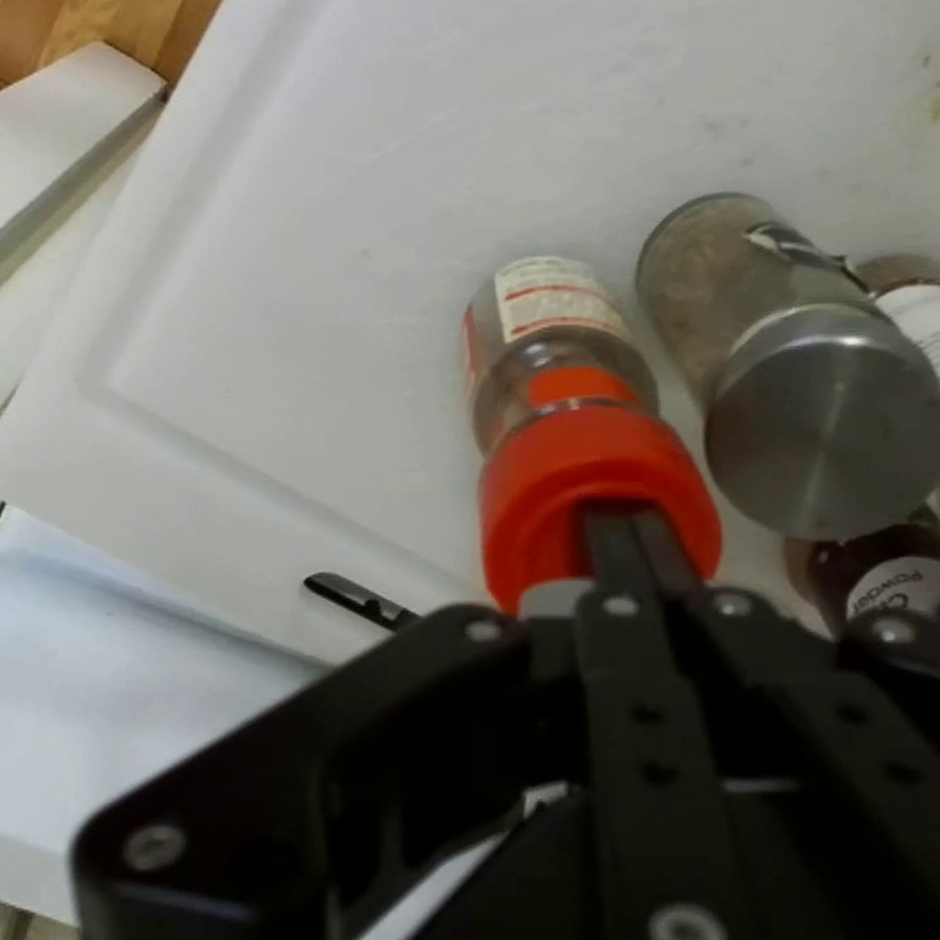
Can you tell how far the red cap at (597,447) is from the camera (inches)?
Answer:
6.6 in
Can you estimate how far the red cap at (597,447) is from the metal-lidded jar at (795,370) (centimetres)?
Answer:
4.1 cm
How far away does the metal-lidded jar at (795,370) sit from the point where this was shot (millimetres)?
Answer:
177 mm
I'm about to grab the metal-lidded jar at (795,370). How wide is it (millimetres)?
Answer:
37 mm
